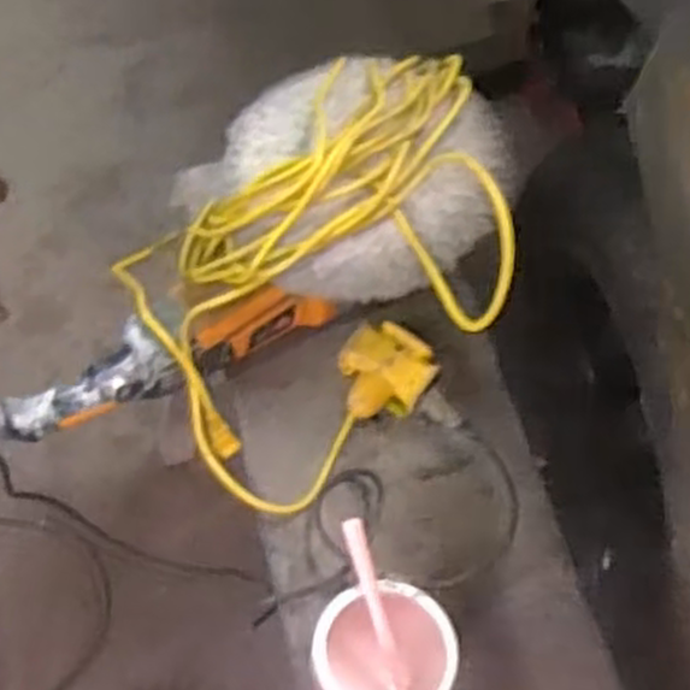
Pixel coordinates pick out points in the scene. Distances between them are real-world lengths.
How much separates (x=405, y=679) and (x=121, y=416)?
875 mm

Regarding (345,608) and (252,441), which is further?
(252,441)

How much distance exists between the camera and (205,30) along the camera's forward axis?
1813mm

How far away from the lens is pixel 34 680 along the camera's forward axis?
1.289 metres

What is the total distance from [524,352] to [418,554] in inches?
21.83

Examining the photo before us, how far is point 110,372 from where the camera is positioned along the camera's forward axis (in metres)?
0.819

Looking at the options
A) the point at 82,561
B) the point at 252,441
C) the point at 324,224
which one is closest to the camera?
the point at 324,224

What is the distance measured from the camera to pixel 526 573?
2.601 ft

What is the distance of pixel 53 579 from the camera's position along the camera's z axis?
1352mm

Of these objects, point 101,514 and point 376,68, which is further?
point 101,514

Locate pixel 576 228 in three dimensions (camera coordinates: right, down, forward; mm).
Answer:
(300, -151, 1277)

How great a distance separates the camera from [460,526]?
32.74 inches

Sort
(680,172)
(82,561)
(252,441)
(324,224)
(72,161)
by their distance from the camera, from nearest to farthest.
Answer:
1. (680,172)
2. (324,224)
3. (252,441)
4. (82,561)
5. (72,161)

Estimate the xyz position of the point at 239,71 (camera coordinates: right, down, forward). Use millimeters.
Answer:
(-202, -518, 1838)

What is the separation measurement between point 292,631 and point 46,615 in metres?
0.695

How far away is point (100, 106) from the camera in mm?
1789

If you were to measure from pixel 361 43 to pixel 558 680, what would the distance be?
4.636ft

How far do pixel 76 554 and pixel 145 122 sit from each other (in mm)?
838

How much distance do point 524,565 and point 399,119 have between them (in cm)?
37.7

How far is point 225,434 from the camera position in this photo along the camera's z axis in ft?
2.724

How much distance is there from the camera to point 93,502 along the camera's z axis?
1.453 metres

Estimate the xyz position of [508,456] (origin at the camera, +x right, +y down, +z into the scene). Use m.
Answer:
(0.141, 0.097, 0.837)

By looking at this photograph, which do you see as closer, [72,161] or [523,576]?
[523,576]
